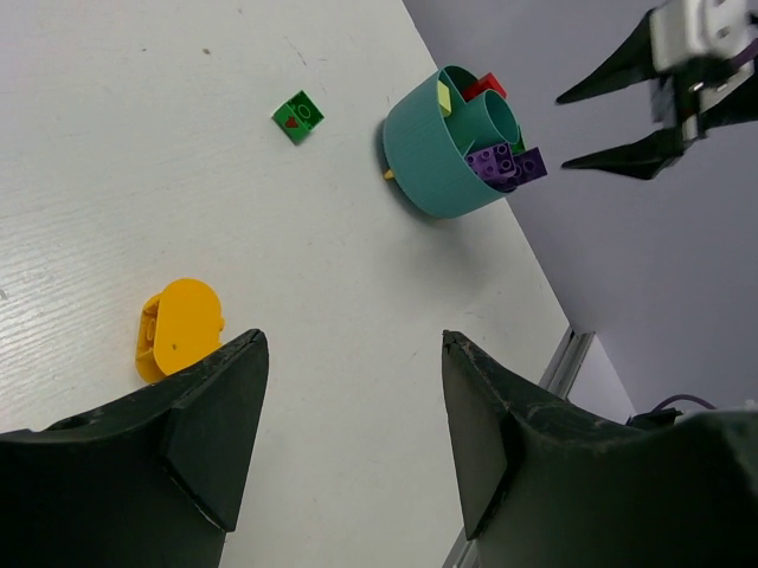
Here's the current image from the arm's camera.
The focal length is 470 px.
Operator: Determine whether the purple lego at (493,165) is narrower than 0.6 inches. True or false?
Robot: False.
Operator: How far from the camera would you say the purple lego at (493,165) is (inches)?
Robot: 17.9
